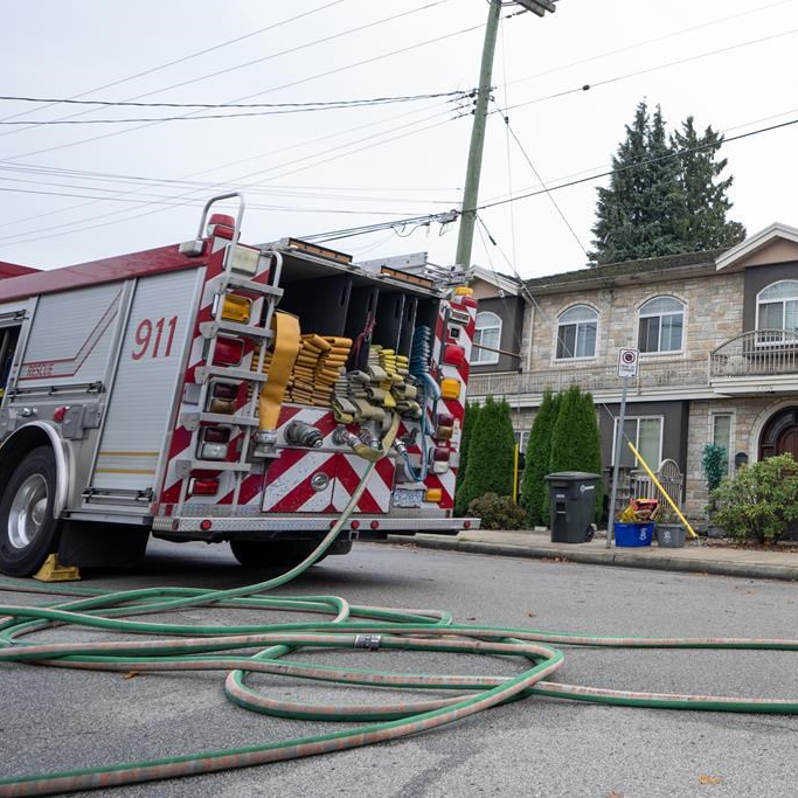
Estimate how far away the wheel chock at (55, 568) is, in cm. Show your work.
Edge pixels: (33, 577), (80, 577)
Physical span: about 37.9 cm
Span in the image = 80 - 33 = 47 px
Focal length: about 830 px
Distance from the camera = focal length * physical span / span in the image = 830 * 37.9 / 47 = 669.3 cm
